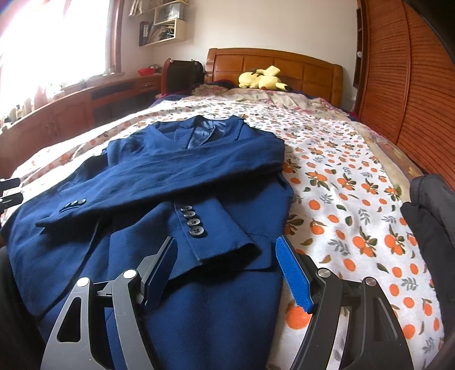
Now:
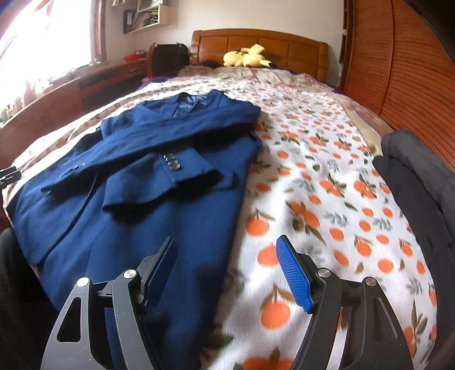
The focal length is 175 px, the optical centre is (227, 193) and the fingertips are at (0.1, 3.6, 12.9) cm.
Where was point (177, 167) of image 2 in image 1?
[199, 232]
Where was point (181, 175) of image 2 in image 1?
[206, 246]
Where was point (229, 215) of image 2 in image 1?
[269, 307]
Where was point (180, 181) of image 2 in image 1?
[206, 257]
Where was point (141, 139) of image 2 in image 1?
[152, 177]
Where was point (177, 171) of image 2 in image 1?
[200, 238]
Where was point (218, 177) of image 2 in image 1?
[253, 252]
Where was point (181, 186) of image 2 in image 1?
[208, 264]
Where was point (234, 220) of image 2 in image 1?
[274, 313]
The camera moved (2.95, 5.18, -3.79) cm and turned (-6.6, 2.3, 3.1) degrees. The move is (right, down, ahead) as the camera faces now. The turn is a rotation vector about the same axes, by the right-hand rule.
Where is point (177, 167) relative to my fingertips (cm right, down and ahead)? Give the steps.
Same point in image 1: (199, 232)
Lens distortion: small
Corrected for the turn = (199, 232) rotated by (6.6, -2.3, -3.1) degrees = (194, 213)
Shift in y = 213 − 167 = 46 px
Pixels from centre = 213 − 193 = 20 px
Depth = (focal length × move down − pixels from centre × move ahead) / shift = (175 × 5.18 − 20 × (-3.79)) / 46 = (906.5 − (-75.8)) / 46 = 982.3 / 46 = 21.4 cm
Right of the camera ≈ -6.4 cm
Down from the camera ≈ -3.2 cm
From the fingertips = (right, down, depth) − fingertips = (-6.4, -3.2, 21.4) − (0.1, 3.6, 12.9) = (-6.5, -6.8, 8.5) cm
Between the fingers? no
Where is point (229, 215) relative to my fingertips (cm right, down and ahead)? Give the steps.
Same point in image 1: (269, 307)
Lens distortion: too large to triangulate
Depth ≈ 15.8 cm
Right of the camera = (x − centre x) × depth / focal length = (229 − 227) × 15.8 / 175 = 0.2 cm
Down from the camera = (y − centre y) × depth / focal length = (215 − 193) × 15.8 / 175 = 2.0 cm
From the fingertips = (right, down, depth) − fingertips = (0.2, 2.0, 15.8) − (0.1, 3.6, 12.9) = (0.1, -1.6, 2.9) cm
Between the fingers? no
